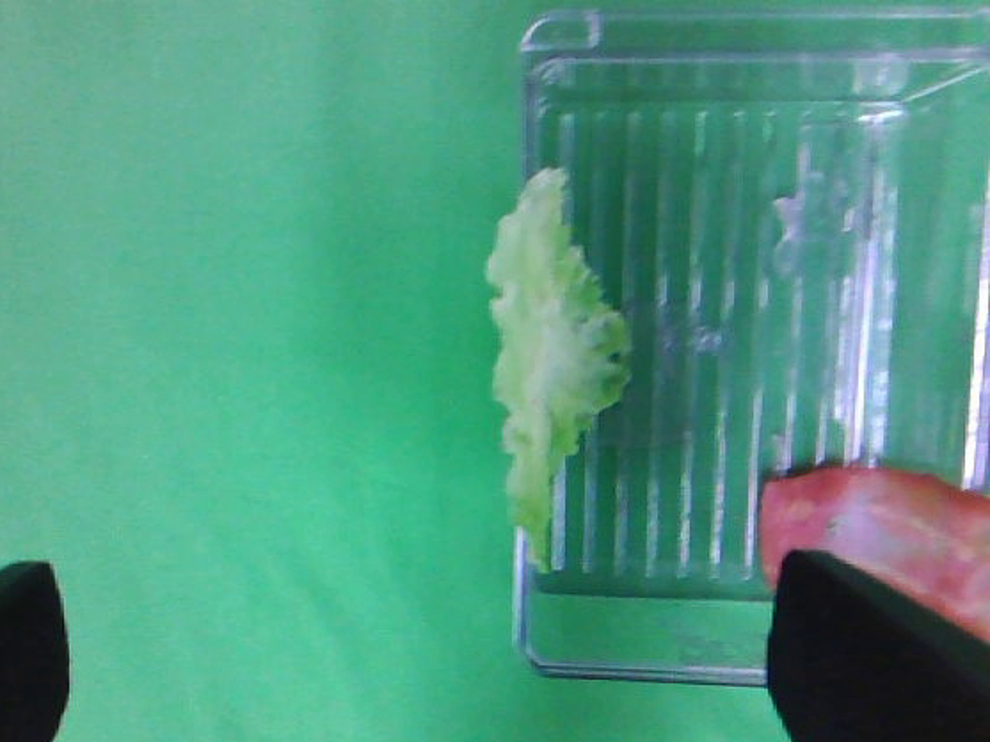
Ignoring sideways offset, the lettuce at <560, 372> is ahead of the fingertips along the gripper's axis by 18.0 centimetres.
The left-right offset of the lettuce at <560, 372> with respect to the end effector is 5.2 centimetres to the right.
